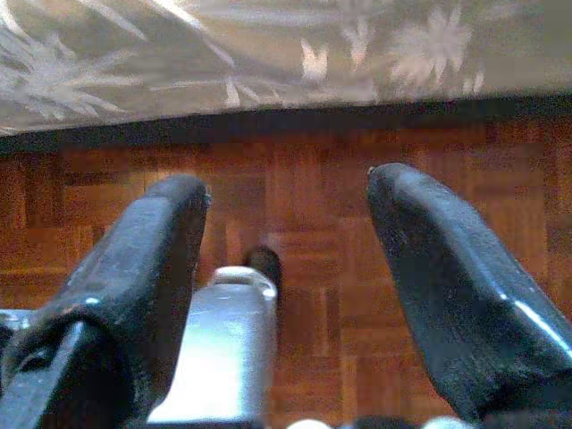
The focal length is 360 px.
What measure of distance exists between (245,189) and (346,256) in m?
0.22

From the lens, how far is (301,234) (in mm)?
666

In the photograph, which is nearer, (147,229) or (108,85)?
(147,229)

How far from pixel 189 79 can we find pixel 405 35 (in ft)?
0.71

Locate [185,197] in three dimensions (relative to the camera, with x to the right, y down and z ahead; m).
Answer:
(-0.022, -0.003, 0.080)

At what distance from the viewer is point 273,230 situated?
66.8cm

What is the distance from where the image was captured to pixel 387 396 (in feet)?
2.16

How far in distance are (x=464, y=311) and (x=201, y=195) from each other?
0.225 ft

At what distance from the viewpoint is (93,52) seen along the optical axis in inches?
12.53

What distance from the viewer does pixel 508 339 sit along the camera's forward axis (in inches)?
2.15

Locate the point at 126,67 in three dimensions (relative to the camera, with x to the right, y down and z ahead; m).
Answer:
(-0.150, -0.138, 0.341)

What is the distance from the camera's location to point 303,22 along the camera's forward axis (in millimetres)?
307

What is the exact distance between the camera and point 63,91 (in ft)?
1.22

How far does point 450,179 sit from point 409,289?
0.66m

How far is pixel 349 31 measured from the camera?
0.32 m

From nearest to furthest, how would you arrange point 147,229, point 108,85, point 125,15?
1. point 147,229
2. point 125,15
3. point 108,85

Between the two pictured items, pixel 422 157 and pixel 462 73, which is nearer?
pixel 462 73

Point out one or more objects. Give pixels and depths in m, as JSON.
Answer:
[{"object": "floor", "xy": [313, 294], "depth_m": 0.667}]
